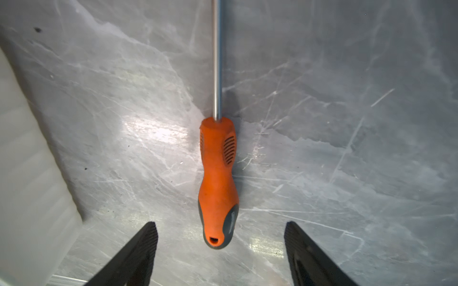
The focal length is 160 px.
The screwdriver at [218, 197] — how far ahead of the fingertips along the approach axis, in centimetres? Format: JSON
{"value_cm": 1.5}
